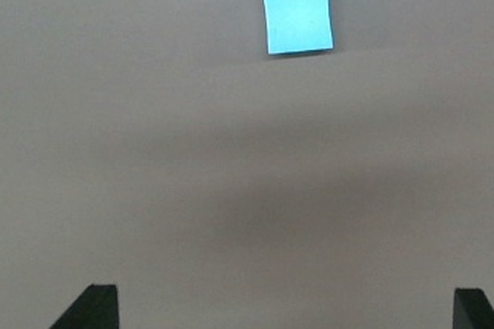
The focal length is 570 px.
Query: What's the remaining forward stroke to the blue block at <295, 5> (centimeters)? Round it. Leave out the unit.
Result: 40
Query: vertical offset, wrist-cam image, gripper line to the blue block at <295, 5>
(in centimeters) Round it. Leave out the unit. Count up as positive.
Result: 10
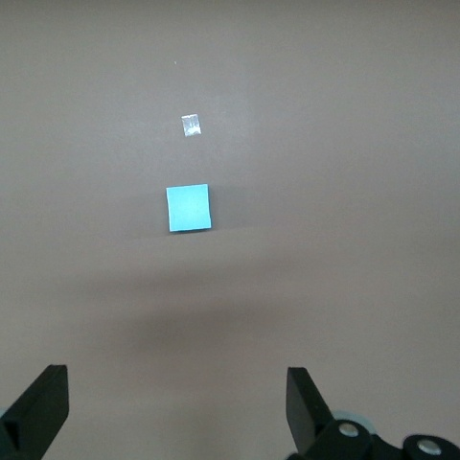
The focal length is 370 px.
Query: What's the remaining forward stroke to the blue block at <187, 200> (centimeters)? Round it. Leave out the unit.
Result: 40
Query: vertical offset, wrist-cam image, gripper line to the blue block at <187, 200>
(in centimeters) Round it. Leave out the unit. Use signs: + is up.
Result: 8
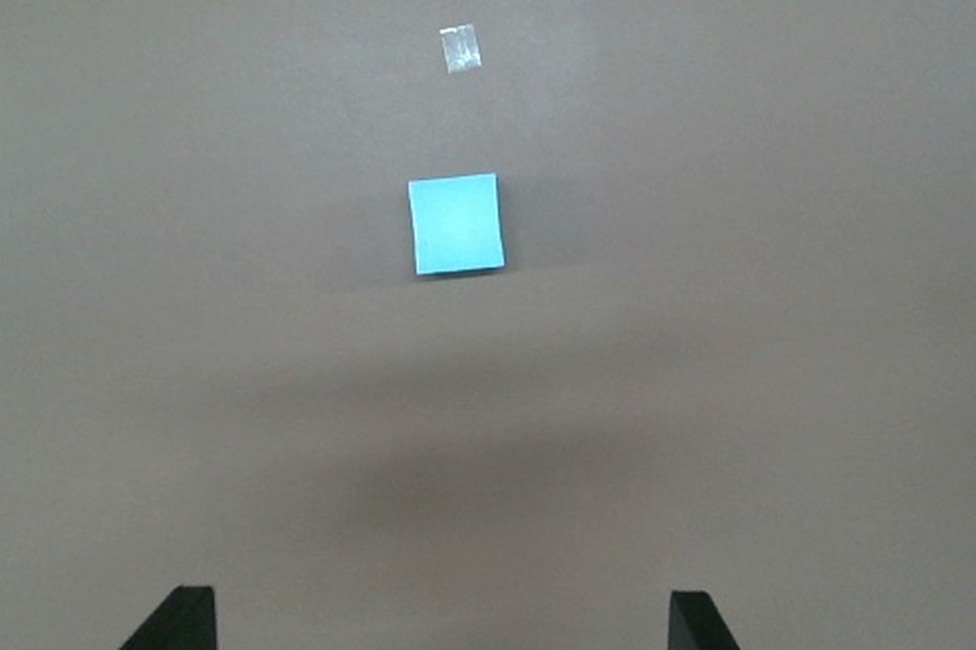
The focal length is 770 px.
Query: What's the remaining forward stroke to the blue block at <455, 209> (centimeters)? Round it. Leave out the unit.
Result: 39
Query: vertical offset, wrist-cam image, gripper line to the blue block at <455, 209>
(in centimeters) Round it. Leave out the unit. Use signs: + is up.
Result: 10
